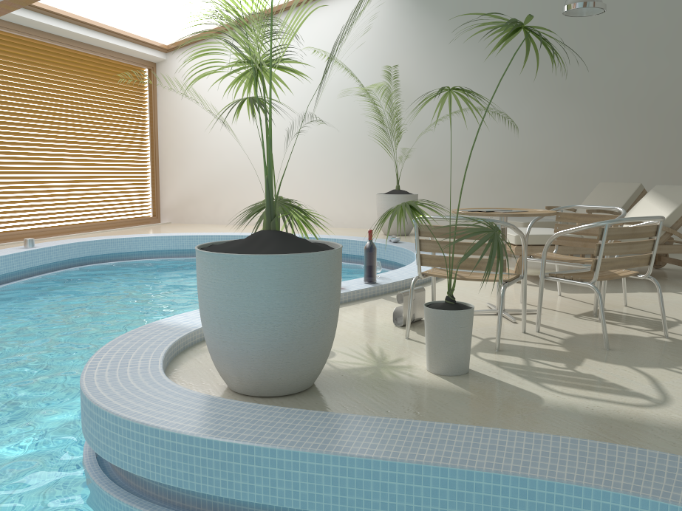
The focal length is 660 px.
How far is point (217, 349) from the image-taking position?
111 inches

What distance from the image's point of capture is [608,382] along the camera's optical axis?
3.07m

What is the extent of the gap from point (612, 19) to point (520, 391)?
8.76 metres

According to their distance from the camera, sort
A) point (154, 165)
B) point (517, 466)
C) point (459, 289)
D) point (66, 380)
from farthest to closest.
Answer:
1. point (154, 165)
2. point (459, 289)
3. point (66, 380)
4. point (517, 466)

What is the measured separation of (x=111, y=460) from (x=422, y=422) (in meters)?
1.18

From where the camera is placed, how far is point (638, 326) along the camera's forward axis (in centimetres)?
420

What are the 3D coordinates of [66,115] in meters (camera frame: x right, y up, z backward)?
(-4.36, 2.23, -10.43)

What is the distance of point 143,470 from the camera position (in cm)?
239

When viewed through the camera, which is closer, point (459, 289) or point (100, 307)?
point (459, 289)

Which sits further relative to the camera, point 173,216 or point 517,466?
point 173,216

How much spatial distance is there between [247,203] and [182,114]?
6.93 ft

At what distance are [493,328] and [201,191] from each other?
357 inches

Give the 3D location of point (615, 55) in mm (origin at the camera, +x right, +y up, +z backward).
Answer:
(4205, 3069, -9920)

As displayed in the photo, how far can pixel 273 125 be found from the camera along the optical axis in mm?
11719

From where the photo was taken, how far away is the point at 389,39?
430 inches

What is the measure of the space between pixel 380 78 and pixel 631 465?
9732 mm

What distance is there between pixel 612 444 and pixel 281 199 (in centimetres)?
212

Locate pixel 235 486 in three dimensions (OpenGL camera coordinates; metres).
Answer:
(-0.36, -0.78, -2.23)

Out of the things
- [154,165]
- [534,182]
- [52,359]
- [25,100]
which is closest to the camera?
[52,359]

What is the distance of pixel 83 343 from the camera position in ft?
15.6

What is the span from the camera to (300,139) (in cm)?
1160

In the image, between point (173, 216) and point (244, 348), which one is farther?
point (173, 216)

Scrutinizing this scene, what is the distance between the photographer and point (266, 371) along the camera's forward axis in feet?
9.09
